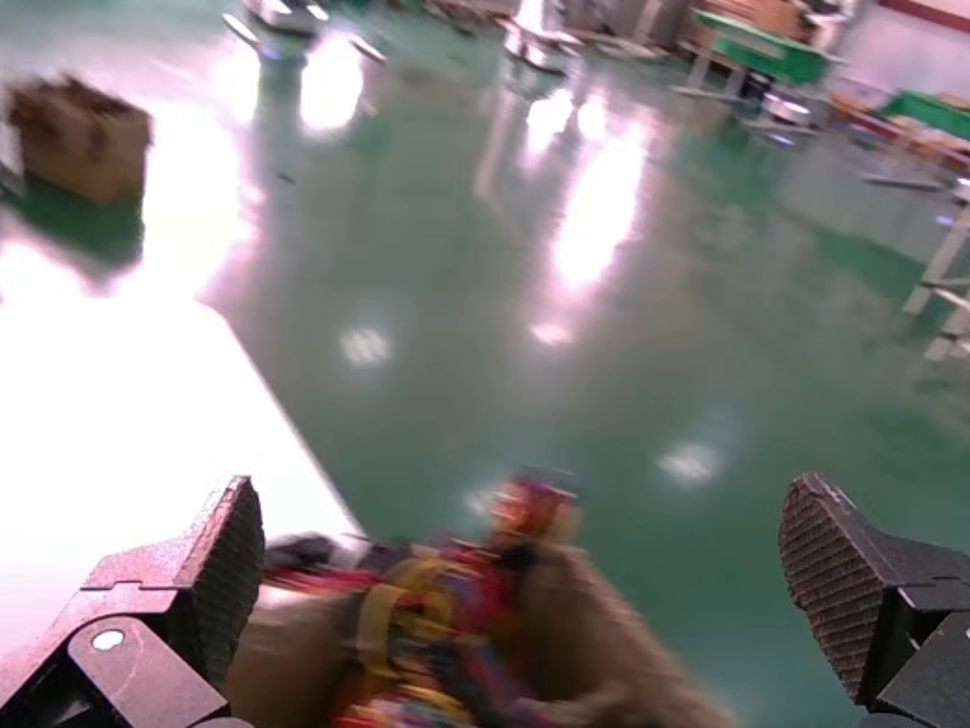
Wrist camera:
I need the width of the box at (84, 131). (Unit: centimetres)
approx. 47.0 centimetres
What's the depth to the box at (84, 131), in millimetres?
approx. 2658 millimetres
